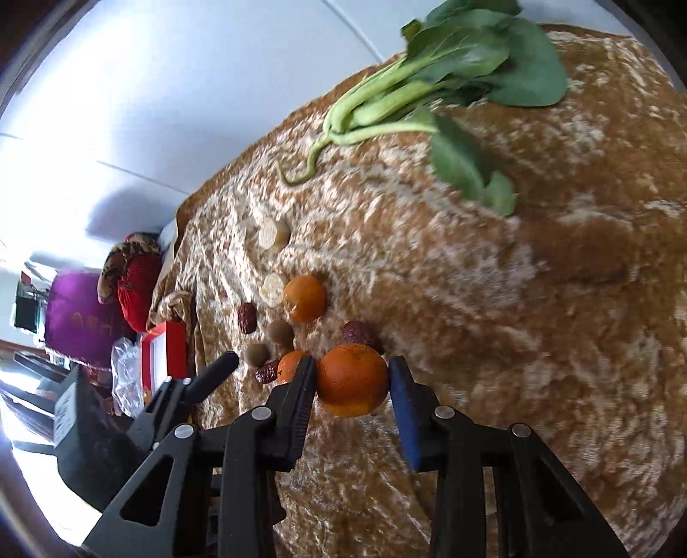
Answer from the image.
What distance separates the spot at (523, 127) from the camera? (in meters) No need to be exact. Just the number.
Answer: 0.11
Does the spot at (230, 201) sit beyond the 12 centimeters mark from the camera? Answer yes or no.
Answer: Yes.
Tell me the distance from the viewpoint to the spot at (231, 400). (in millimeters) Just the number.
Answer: 255
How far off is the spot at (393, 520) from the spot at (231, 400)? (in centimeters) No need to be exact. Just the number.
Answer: 21
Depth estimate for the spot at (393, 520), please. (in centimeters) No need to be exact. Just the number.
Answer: 12
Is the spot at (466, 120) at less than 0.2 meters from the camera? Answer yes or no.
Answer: Yes.
